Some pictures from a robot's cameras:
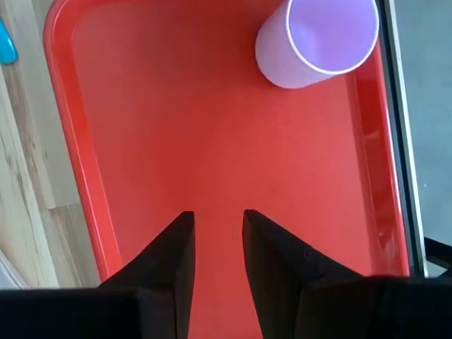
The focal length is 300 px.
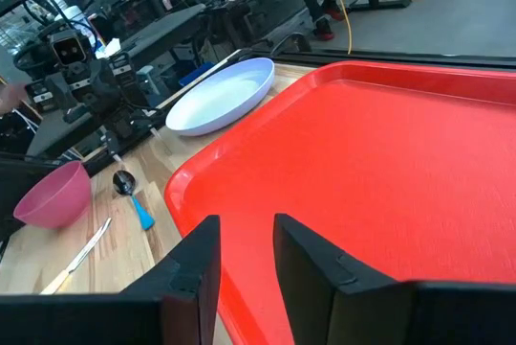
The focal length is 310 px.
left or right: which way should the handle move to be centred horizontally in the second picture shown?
Right
